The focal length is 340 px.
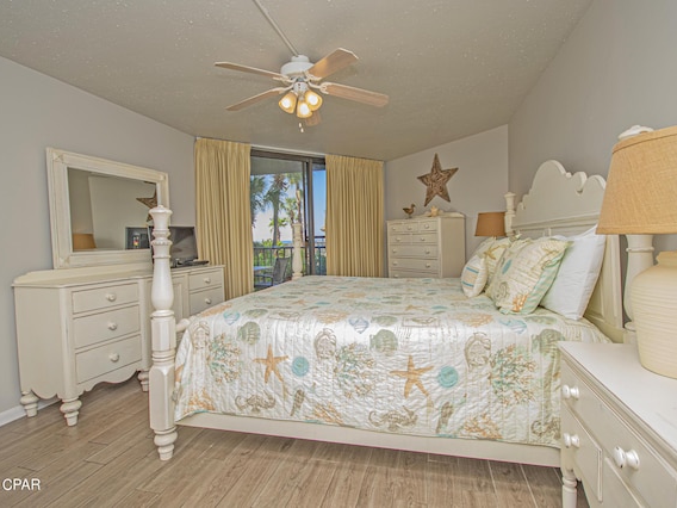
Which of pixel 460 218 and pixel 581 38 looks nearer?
pixel 581 38

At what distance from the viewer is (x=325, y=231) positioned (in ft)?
15.3

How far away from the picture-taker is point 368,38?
205 centimetres

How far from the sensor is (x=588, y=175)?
6.67ft

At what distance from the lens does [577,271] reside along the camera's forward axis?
156cm

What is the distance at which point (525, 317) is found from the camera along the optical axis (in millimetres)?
1538

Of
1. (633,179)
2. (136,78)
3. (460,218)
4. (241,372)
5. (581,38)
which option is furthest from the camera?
(460,218)

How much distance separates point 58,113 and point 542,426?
346 cm

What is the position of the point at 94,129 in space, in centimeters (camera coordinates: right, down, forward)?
(-192, -98, 270)

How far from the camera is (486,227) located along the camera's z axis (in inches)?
131

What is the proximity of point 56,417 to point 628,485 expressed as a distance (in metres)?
2.87

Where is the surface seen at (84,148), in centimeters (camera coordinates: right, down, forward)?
(-195, -81, 263)

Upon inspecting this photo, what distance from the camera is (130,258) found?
2989mm

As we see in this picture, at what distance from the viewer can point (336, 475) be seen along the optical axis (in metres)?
1.59

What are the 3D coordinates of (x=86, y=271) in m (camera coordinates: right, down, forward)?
(-1.91, 0.13, 2.60)

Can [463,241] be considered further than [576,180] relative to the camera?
Yes

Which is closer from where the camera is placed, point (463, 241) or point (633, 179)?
point (633, 179)

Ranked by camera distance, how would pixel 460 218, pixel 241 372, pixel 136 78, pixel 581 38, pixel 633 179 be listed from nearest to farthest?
pixel 633 179 → pixel 241 372 → pixel 581 38 → pixel 136 78 → pixel 460 218

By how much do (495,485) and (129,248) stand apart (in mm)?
3087

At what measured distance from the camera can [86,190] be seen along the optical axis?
2.61 metres

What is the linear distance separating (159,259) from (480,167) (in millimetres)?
3634

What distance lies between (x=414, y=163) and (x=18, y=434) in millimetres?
4612

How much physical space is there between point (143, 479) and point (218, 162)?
312 cm
